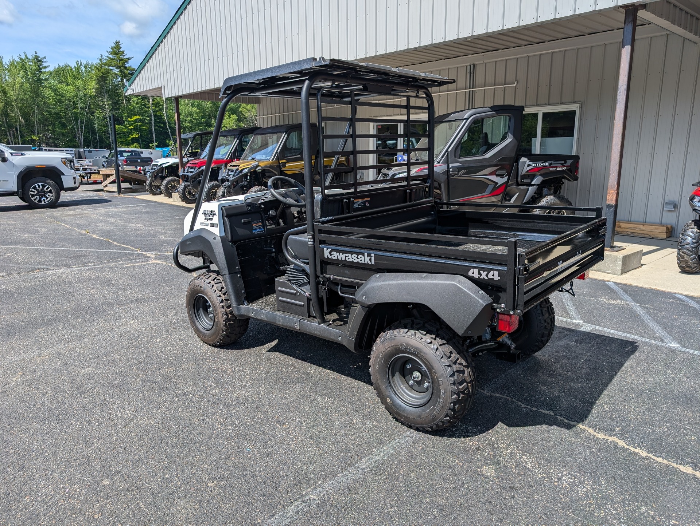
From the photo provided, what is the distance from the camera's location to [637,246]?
24.4ft

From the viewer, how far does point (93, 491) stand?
2.60 meters

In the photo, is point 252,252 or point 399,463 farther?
point 252,252

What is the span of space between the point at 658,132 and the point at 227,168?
9.39m

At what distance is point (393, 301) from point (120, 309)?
383cm

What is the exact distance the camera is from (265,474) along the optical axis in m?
2.71

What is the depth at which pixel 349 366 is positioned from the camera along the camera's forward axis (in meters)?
4.04

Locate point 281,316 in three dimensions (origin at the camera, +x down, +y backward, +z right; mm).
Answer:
(402, -3793, -516)

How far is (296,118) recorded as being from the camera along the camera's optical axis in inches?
664

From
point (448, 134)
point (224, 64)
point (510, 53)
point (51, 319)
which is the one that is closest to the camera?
point (51, 319)

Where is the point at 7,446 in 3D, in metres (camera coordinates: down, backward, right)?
(1.10, -3.02, -2.05)

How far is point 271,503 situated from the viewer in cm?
248

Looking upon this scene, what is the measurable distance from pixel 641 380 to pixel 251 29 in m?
12.5

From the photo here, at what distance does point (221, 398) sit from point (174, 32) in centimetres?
1544

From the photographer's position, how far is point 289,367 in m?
4.03

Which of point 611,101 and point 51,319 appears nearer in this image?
point 51,319

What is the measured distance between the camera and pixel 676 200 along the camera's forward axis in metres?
8.70

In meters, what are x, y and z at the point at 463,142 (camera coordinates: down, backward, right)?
(-1.91, -7.97, 1.80)

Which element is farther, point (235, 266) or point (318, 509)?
point (235, 266)

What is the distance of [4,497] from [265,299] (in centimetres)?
217

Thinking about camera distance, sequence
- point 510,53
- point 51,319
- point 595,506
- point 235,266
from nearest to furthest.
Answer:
1. point 595,506
2. point 235,266
3. point 51,319
4. point 510,53

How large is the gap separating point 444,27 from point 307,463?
744 cm

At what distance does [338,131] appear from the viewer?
12859 mm
